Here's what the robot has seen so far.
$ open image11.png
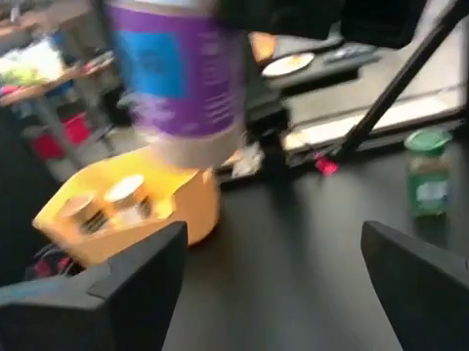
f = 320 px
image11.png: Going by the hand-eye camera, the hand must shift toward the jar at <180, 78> up.
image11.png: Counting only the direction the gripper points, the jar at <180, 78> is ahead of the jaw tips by 2.5 cm.
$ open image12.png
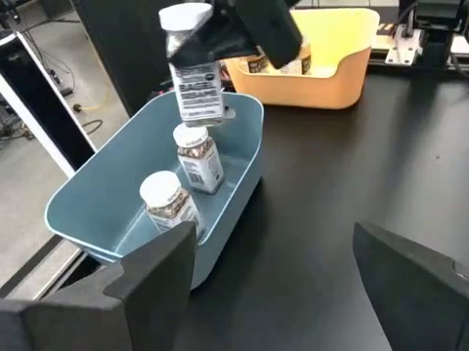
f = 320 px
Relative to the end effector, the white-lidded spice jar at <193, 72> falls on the left.
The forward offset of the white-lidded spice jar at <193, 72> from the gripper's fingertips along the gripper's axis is 20.0 cm.
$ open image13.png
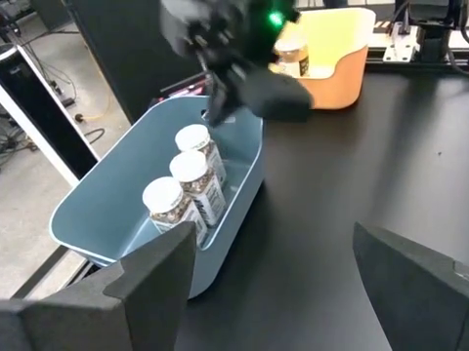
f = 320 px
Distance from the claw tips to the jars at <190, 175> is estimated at 28.2 cm.
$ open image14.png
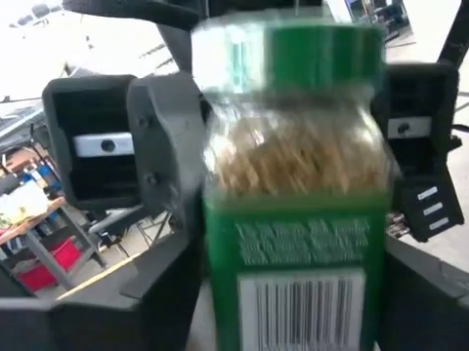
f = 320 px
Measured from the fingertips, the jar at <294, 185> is 4.4 cm away.
